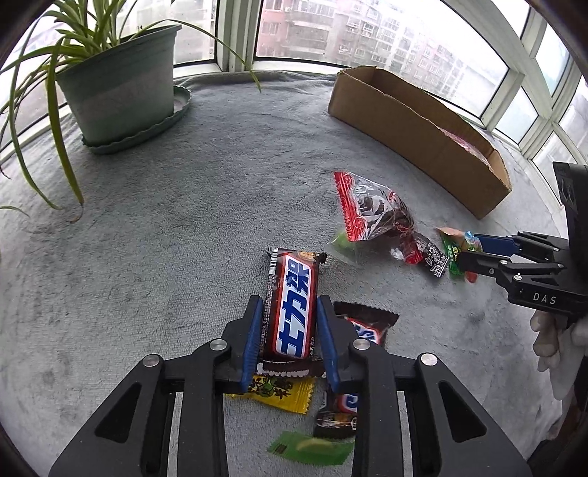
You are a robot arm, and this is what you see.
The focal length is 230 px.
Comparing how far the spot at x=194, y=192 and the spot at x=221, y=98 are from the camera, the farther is the spot at x=221, y=98.
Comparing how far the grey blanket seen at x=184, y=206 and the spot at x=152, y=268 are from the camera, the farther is the grey blanket seen at x=184, y=206.
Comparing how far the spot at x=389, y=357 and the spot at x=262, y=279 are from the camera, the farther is the spot at x=262, y=279.
